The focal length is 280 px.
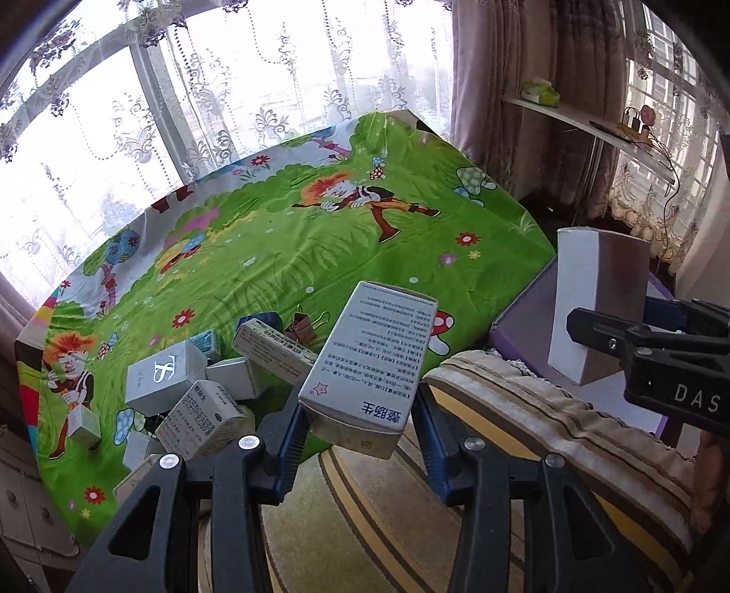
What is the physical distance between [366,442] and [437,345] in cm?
18.3

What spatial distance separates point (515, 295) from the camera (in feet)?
0.927

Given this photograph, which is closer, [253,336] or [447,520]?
[447,520]

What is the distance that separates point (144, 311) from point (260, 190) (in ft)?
1.093

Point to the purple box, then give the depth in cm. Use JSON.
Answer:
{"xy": [525, 329], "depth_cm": 25.0}

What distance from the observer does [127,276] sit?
0.445 meters

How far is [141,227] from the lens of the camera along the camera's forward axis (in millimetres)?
481

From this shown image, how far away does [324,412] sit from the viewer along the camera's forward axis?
0.093 m

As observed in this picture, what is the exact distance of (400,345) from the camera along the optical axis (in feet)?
0.357

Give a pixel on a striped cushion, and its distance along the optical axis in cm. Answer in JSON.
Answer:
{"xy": [548, 411], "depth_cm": 13.8}

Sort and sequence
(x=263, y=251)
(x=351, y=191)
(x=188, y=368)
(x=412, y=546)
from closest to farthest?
(x=412, y=546)
(x=188, y=368)
(x=263, y=251)
(x=351, y=191)

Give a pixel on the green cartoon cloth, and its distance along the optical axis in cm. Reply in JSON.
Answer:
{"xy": [320, 256], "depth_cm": 36.7}

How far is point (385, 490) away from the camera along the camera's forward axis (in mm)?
131

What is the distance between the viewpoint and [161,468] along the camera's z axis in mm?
57

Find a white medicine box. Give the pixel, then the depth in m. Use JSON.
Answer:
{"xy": [374, 351], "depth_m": 0.106}

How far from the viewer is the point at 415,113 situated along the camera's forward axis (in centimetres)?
77.0

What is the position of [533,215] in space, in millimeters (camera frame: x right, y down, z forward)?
(985, -570, 1306)

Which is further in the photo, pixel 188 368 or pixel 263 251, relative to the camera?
pixel 263 251

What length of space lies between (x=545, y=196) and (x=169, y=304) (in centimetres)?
186.7

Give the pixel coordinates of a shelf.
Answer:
(559, 111)

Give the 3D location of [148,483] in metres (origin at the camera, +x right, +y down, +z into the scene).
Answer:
(-0.058, 0.046, 0.050)

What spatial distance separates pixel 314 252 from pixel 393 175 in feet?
0.758
